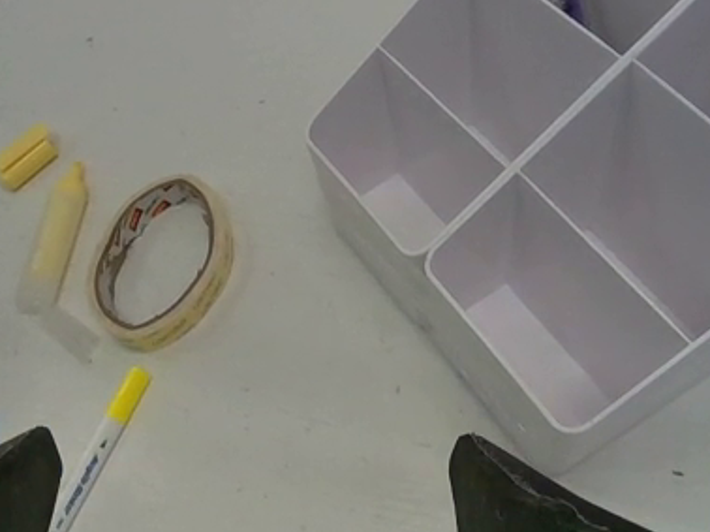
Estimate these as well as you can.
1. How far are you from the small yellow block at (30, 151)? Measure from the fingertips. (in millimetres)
The fingertips are 383 mm from the small yellow block at (30, 151).
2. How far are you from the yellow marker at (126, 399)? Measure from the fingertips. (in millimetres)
The fingertips are 248 mm from the yellow marker at (126, 399).
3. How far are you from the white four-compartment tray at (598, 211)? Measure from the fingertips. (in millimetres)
The fingertips are 263 mm from the white four-compartment tray at (598, 211).
